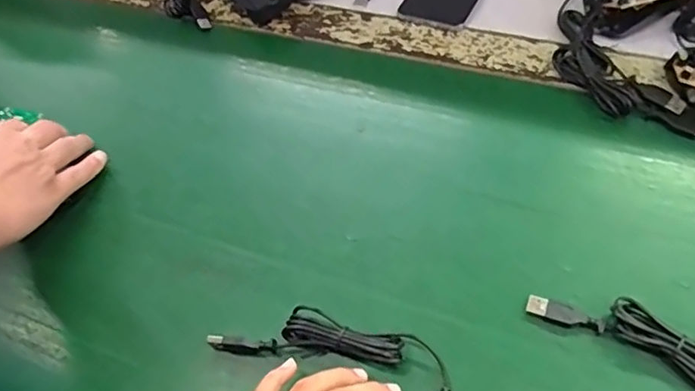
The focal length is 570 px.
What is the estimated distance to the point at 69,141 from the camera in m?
0.487

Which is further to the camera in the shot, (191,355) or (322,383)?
(191,355)

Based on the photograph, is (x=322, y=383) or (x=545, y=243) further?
(x=545, y=243)

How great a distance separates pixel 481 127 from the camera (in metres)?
0.466

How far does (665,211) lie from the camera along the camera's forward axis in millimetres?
407

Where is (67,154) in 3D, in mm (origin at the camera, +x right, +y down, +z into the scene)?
(-234, -34, 477)

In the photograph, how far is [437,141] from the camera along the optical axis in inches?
18.29

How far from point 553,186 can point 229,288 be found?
0.255m

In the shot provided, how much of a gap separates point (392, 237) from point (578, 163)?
0.153m

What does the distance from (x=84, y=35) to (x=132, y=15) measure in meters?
0.058

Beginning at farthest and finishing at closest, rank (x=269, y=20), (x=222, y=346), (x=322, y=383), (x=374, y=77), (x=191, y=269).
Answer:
(x=269, y=20)
(x=374, y=77)
(x=191, y=269)
(x=222, y=346)
(x=322, y=383)

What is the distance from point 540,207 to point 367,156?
0.142 m

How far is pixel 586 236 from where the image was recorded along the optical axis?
40.4 centimetres

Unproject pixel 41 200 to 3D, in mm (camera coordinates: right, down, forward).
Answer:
(-232, 4, 434)

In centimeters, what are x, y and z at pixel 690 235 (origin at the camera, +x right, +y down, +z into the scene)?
(24.0, 2.8, 39.7)

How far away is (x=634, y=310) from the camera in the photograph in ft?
1.206

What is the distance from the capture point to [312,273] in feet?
1.383

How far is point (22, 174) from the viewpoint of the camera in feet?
1.385

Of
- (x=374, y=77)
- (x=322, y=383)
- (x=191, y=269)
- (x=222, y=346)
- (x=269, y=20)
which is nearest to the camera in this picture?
(x=322, y=383)

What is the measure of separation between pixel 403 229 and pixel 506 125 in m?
0.126

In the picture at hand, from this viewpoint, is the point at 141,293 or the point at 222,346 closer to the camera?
the point at 222,346

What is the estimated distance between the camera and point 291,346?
0.387m

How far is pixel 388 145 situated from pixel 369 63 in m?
0.102
